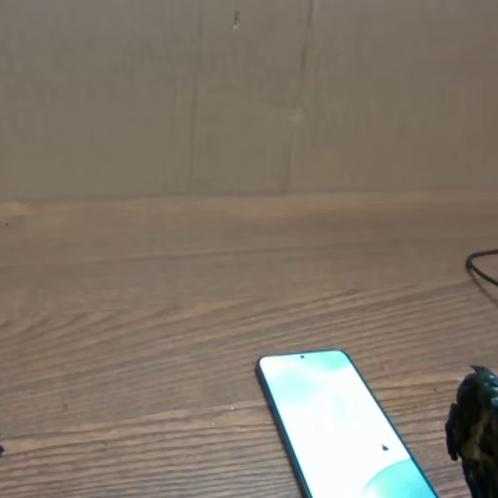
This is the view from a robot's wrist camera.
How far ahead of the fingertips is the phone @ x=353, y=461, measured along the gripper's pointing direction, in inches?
4.7

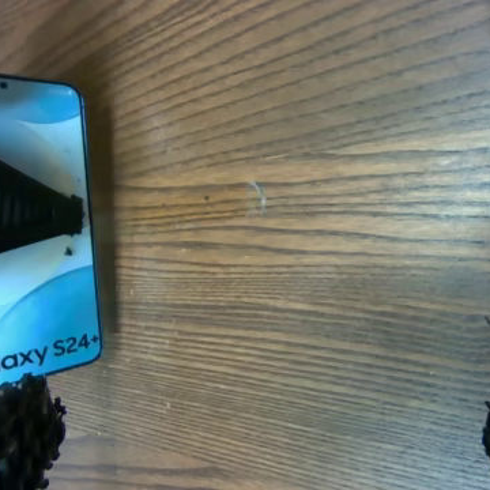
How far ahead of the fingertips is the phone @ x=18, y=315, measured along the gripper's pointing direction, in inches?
4.8

